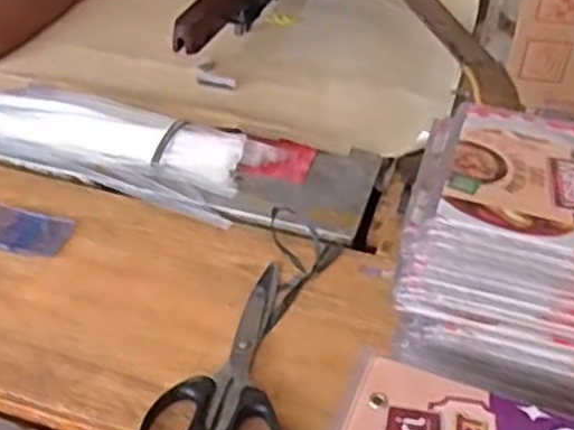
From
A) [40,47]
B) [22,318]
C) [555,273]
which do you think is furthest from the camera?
[40,47]

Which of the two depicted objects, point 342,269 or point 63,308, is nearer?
point 63,308

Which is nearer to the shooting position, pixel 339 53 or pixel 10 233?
pixel 10 233

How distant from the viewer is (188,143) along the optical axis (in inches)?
27.09

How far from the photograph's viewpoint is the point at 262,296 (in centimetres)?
56.1

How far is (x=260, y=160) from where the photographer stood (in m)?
0.694

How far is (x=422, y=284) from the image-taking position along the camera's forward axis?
419 millimetres

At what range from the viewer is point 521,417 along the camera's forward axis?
38.4cm

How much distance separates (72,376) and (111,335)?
40 millimetres

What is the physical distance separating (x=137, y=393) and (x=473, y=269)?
210mm

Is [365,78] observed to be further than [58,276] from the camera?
Yes

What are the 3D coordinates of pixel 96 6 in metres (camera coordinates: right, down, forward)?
(-0.230, -0.252, 0.962)

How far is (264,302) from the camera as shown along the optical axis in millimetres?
555

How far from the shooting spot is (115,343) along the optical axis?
0.510 meters

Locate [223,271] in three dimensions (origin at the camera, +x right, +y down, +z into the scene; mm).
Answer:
(-46, 40, 580)

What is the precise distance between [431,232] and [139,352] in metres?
0.214

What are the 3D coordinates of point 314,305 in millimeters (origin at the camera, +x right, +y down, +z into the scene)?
(18, 61, 557)

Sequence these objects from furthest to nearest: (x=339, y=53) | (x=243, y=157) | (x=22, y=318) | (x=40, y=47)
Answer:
(x=339, y=53) > (x=40, y=47) > (x=243, y=157) > (x=22, y=318)

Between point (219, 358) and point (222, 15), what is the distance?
1.251ft

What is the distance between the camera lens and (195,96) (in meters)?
0.792

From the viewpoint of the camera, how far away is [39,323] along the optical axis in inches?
20.44

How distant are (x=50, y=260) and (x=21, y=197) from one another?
0.272ft

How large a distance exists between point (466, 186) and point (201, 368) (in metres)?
0.203
